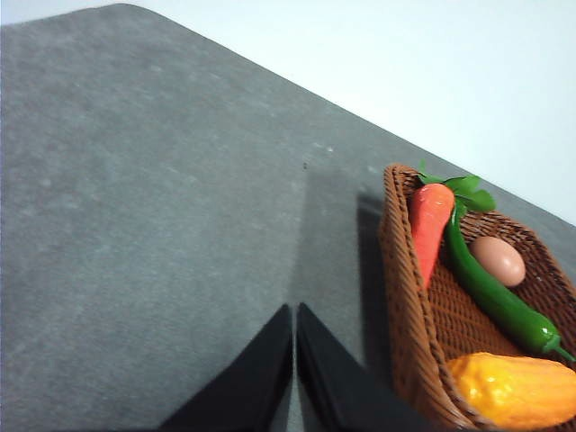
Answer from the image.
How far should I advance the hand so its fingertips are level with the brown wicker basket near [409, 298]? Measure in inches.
4.6 inches
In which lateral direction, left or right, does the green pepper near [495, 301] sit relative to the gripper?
right
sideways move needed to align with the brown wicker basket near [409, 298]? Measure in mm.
right 71 millimeters
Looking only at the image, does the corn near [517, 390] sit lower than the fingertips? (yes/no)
yes
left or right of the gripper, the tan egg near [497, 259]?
right
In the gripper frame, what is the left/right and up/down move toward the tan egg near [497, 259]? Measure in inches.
right 7.9 inches / down 4.5 inches
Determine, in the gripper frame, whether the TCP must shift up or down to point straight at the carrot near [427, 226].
down
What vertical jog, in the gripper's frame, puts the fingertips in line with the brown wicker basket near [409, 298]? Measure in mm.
down 67 millimeters
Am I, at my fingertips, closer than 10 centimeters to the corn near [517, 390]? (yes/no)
no
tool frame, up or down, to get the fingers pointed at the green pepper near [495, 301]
down
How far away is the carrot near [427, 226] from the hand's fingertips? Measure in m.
0.281 meters
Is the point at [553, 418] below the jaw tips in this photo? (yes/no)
yes
